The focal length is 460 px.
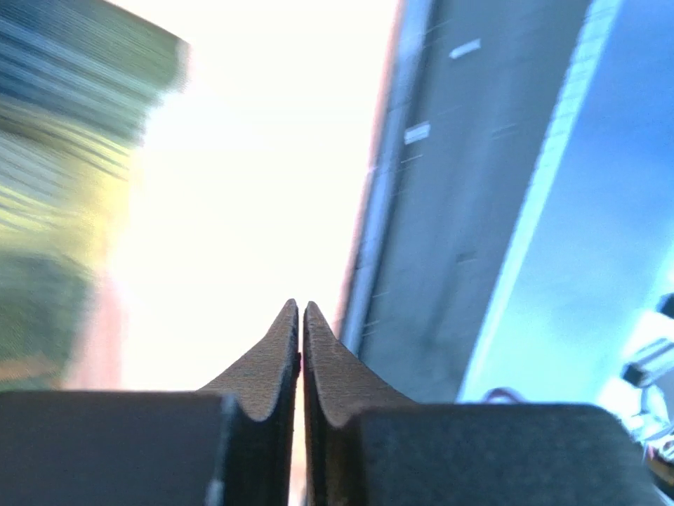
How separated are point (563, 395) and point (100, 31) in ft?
1.871

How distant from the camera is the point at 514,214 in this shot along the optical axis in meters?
0.301

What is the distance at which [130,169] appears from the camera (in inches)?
5.99

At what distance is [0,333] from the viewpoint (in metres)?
0.149

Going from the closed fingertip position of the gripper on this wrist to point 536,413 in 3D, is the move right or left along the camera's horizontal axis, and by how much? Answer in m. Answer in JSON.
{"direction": "right", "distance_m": 0.027}

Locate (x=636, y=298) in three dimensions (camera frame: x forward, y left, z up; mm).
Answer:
(530, -333, -51)

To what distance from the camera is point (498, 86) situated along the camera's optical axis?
9.45 inches

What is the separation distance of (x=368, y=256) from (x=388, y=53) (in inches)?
3.91

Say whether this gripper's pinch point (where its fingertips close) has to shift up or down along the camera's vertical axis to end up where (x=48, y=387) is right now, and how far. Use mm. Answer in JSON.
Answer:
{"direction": "down", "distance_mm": 32}

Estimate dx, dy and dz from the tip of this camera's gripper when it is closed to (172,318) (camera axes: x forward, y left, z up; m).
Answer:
(0.040, 0.058, -0.007)

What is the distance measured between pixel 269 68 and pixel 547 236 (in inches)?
10.00

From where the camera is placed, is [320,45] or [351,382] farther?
[320,45]

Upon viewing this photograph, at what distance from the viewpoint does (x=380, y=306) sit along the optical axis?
0.269 metres

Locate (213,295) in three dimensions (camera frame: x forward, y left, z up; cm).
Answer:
(19.6, 5.5, -1.9)

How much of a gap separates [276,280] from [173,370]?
62 mm

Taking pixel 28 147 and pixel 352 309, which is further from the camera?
pixel 352 309

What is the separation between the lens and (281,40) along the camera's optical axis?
165 mm

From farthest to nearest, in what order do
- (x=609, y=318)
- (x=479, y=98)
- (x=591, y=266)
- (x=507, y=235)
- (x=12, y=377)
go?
(x=609, y=318) → (x=591, y=266) → (x=507, y=235) → (x=479, y=98) → (x=12, y=377)

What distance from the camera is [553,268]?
1.215ft

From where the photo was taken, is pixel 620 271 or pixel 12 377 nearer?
pixel 12 377

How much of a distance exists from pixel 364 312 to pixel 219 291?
3.80 inches

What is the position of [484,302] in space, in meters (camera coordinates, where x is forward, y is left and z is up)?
(0.330, -0.103, -0.035)

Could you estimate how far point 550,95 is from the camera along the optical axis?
0.268 meters

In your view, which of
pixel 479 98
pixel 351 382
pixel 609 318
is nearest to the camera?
pixel 351 382

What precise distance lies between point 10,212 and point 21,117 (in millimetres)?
30

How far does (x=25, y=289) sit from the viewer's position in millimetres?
148

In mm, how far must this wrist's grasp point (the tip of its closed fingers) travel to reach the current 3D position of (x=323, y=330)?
32
